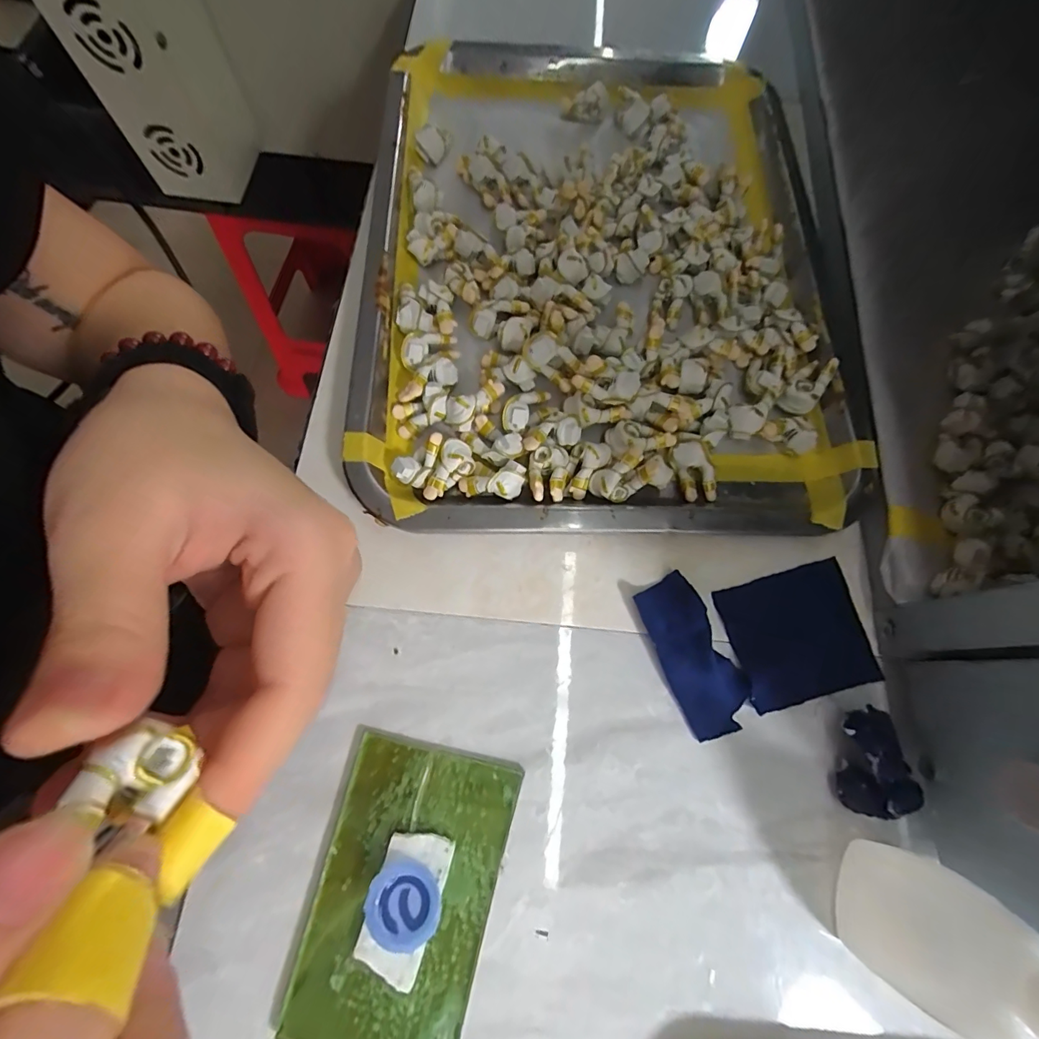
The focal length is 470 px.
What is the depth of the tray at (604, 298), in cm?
27.5
